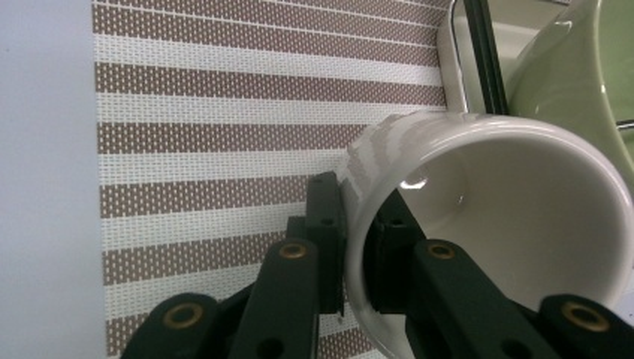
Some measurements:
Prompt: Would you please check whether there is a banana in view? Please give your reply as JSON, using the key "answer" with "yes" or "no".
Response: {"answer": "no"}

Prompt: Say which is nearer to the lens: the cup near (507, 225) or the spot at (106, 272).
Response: The spot at (106, 272).

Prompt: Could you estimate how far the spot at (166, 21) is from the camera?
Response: 12.8 cm.

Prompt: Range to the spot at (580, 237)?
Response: 10.0 cm.

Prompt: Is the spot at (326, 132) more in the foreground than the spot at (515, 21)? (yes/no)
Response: Yes.

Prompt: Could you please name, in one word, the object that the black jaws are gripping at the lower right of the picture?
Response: Cup

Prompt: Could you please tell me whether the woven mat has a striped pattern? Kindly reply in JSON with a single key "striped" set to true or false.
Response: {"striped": true}

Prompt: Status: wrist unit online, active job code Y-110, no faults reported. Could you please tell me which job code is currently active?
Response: The active job code is Y-110.

